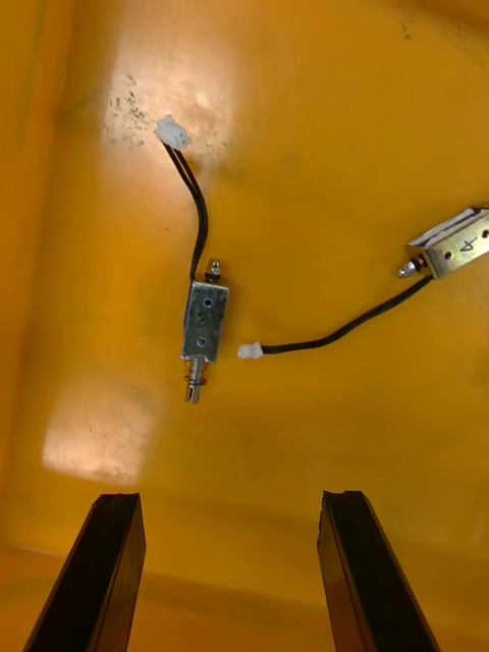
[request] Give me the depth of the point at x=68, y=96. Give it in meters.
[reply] about 0.138m
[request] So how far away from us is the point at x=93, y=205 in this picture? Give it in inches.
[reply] about 5.9in
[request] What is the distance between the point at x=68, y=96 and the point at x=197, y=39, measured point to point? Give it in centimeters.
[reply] about 4.9cm
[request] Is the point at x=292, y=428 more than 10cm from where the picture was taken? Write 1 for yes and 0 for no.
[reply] 1
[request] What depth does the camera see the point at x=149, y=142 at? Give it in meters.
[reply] about 0.144m
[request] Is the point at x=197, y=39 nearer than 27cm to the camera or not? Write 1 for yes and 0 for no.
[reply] 1
